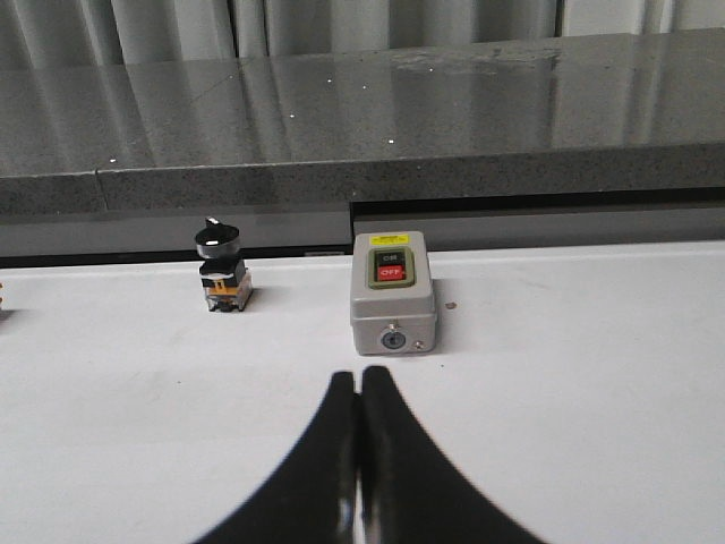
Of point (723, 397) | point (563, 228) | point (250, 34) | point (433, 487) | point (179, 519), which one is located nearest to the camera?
point (433, 487)

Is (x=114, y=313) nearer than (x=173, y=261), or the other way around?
(x=114, y=313)

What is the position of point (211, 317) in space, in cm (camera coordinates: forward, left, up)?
(45.4, 12.0, -4.8)

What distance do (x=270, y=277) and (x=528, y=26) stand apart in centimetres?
78.5

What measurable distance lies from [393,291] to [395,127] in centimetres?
24.2

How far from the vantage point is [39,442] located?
13.62 inches

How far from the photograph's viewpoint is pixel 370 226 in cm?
52.1

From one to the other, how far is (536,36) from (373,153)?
2.260 feet

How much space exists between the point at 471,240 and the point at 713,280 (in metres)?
0.194

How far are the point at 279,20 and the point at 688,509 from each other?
982 mm

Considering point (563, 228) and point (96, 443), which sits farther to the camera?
point (563, 228)

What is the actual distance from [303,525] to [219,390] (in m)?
0.332

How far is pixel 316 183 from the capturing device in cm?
48.7

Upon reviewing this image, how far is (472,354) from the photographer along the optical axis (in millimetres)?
389

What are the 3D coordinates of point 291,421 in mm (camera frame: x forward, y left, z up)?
(348, 42, -101)

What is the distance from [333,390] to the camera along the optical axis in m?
0.101

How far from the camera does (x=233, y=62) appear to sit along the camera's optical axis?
0.980 metres

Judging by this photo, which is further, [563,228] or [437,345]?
[563,228]

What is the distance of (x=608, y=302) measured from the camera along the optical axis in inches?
17.01

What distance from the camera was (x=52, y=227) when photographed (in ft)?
1.767

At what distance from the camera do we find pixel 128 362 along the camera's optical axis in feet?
1.345

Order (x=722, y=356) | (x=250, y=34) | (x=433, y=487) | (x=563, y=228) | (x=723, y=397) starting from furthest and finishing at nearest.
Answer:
(x=250, y=34) > (x=563, y=228) > (x=722, y=356) > (x=723, y=397) > (x=433, y=487)

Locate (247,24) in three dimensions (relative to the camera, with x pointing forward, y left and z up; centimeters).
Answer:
(102.0, 20.2, 42.6)
